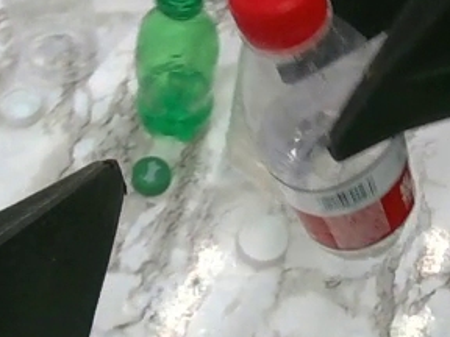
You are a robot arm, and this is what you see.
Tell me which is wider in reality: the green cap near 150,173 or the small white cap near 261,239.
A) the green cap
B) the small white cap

B) the small white cap

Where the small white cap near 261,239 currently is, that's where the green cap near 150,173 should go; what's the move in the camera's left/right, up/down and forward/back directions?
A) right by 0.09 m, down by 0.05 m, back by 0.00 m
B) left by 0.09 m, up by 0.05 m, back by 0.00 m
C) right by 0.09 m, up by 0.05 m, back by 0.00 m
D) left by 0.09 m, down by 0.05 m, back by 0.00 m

A) right by 0.09 m, down by 0.05 m, back by 0.00 m

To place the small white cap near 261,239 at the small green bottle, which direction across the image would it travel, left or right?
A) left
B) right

A) left

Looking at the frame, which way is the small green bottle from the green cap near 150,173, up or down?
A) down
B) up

B) up

